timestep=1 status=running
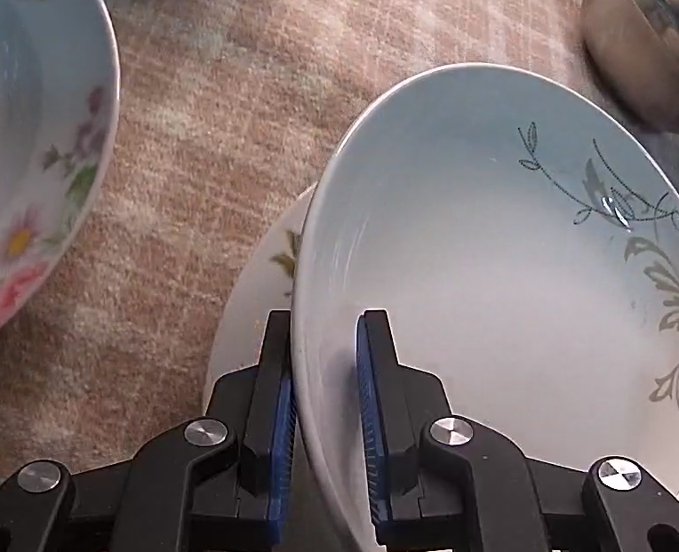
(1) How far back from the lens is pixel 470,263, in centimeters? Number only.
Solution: 17.0
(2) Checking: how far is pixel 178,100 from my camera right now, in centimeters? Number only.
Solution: 18.7
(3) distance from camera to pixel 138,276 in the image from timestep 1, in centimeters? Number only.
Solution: 16.5
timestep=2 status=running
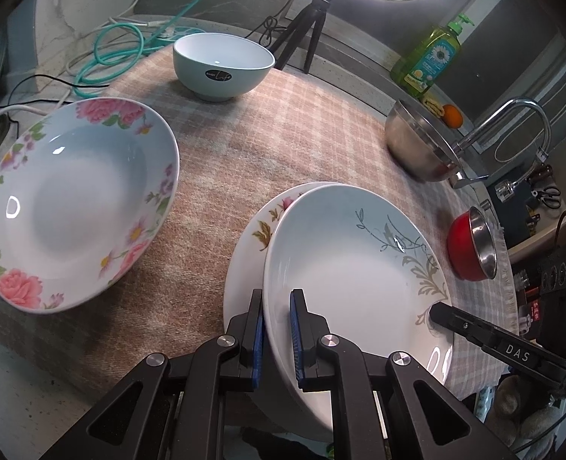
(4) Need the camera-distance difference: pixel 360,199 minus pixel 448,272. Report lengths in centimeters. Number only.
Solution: -8.5
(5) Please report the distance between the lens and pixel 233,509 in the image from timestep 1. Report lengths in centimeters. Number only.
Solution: 7.3
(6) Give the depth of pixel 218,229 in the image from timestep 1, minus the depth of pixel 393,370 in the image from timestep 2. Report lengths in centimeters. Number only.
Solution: 12.2
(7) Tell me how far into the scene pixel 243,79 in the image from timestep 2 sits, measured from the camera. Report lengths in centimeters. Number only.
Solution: 18.4
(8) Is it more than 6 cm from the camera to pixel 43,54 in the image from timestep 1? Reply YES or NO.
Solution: YES.
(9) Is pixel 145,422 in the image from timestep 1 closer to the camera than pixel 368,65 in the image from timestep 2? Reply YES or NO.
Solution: YES.
